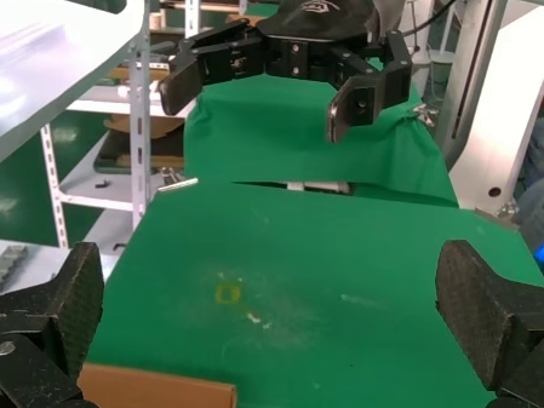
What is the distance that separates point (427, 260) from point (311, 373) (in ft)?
0.970

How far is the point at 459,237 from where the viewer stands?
0.866 meters

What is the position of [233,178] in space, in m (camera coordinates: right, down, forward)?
(-0.112, -0.071, 1.489)

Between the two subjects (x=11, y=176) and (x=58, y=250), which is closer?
(x=58, y=250)

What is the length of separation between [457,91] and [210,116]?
3.547 feet

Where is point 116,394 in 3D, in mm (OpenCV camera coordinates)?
(-160, 196, 523)

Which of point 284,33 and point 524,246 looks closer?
point 284,33

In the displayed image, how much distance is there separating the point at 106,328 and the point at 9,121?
28.7 centimetres

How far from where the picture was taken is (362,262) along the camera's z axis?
2.575 ft

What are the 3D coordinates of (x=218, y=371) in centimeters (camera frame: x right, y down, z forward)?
(-6.1, 19.0, 59.0)

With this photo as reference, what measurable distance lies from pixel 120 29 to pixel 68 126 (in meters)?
2.369

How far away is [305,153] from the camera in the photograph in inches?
57.80

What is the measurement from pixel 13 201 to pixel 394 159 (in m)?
1.671

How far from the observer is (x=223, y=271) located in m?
0.737

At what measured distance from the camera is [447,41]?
17.306ft

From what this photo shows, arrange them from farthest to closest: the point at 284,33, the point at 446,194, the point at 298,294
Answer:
the point at 446,194
the point at 298,294
the point at 284,33

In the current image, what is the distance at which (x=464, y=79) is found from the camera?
197.4cm

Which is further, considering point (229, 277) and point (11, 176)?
point (11, 176)

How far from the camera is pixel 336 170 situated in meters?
1.488

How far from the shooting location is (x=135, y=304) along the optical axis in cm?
66.7

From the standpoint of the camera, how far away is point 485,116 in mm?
2013

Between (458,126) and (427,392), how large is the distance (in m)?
1.581

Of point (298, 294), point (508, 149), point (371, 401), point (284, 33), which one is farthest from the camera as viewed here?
point (508, 149)
